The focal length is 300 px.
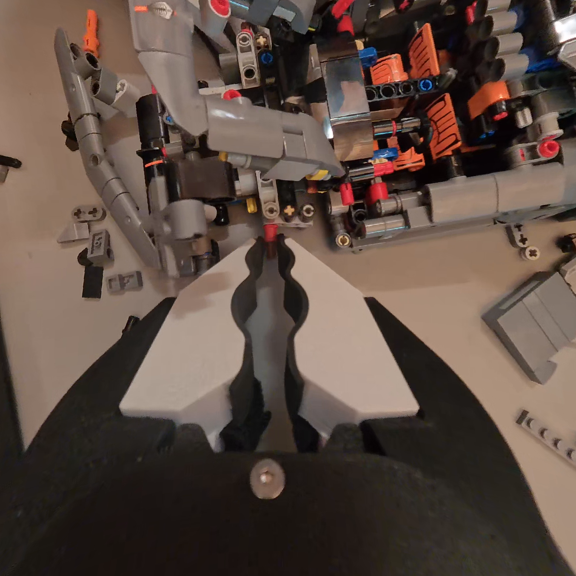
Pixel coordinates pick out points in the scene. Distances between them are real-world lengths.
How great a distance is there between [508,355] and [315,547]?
163 mm

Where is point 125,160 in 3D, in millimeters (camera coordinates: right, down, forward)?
(-87, -68, 152)

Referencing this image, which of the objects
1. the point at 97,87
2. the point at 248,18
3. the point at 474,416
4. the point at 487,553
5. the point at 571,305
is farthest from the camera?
the point at 571,305

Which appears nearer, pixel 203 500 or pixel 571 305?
pixel 203 500

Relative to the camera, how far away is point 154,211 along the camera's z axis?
11.9cm

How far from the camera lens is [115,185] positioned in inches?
5.34

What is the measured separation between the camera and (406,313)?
0.163 meters

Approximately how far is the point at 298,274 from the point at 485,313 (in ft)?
0.380

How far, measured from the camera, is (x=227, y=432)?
0.151 m

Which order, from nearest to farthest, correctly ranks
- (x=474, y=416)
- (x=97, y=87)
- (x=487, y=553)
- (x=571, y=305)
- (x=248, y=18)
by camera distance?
1. (x=487, y=553)
2. (x=474, y=416)
3. (x=248, y=18)
4. (x=97, y=87)
5. (x=571, y=305)

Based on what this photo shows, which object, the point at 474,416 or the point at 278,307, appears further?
the point at 278,307

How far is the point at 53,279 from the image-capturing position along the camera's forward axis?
0.149m

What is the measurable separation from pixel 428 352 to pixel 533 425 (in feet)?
0.418

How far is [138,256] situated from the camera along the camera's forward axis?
153 millimetres

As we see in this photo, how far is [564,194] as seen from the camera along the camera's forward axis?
118mm

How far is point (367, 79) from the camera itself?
13.6 centimetres

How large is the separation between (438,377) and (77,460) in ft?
0.250

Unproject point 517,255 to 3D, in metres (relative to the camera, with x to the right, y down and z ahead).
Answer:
(0.121, -0.018, 0.168)

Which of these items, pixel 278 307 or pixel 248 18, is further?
pixel 278 307

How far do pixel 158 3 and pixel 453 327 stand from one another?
177 millimetres

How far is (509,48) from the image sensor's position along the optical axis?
0.340 feet

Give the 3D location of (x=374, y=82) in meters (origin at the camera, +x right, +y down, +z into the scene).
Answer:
(0.039, -0.094, 0.135)

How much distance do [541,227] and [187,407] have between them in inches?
7.73
